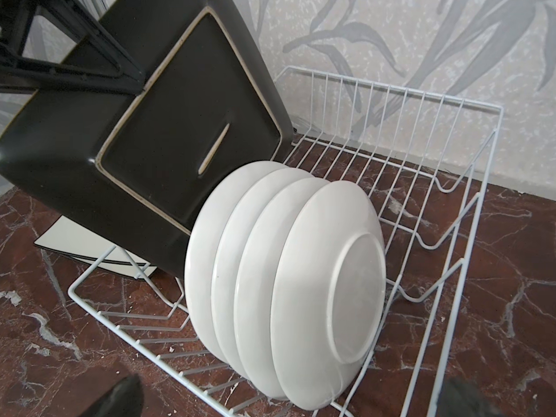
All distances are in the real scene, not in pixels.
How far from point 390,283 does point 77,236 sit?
1.512 ft

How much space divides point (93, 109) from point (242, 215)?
0.385 ft

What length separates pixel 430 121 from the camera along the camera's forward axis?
1.626 ft

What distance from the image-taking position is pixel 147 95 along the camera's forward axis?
0.202 meters

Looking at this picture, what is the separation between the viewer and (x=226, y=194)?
254 millimetres

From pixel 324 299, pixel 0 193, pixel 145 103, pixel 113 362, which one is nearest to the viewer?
pixel 145 103

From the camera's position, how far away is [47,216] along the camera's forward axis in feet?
1.768

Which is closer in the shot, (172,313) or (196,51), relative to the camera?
(196,51)

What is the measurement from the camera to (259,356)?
0.223 metres

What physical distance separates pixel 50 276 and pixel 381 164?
55.1 cm

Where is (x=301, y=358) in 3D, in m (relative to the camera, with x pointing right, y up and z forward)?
(0.018, -0.105, 0.220)

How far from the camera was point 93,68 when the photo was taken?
0.184m

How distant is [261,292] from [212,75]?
0.537 feet

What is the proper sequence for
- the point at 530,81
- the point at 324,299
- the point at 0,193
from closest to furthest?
1. the point at 324,299
2. the point at 530,81
3. the point at 0,193

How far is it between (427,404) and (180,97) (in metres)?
0.358

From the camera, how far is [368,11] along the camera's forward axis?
441mm

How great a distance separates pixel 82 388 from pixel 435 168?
0.580 metres

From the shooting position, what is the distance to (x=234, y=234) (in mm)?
237

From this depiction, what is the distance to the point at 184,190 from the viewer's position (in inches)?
9.23

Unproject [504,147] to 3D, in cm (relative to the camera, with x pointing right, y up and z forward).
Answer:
(35.7, 9.0, 46.6)

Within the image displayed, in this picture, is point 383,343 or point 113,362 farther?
point 113,362

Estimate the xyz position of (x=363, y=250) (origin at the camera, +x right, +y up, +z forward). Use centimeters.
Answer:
(7.5, -3.5, 26.3)

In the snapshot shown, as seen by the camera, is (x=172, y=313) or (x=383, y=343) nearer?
(x=383, y=343)
